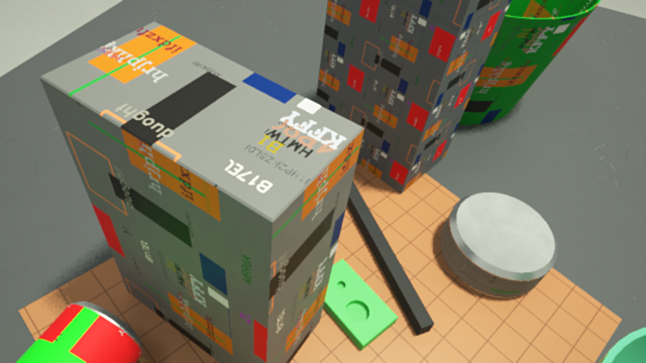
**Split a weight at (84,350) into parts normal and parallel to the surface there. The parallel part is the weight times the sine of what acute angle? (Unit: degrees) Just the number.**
22

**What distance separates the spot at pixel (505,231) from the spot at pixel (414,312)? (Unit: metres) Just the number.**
0.099

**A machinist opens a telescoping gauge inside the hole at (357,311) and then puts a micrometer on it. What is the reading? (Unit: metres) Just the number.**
0.017

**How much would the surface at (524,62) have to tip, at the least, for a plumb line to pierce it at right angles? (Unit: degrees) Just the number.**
80

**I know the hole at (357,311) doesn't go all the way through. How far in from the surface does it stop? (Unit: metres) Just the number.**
0.005

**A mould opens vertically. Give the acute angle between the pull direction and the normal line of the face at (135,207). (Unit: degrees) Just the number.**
90

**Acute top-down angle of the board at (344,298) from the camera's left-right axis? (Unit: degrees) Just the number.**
50

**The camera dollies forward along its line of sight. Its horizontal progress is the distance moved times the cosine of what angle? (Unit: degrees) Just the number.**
47

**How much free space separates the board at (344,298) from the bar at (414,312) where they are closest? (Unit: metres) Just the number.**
0.010

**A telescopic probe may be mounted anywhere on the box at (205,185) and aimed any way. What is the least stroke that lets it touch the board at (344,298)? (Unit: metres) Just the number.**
0.010

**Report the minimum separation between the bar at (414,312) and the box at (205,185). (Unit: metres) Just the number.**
0.063

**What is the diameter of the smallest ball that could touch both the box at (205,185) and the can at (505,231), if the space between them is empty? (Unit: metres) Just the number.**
0.115

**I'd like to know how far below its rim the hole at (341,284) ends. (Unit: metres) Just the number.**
0.004

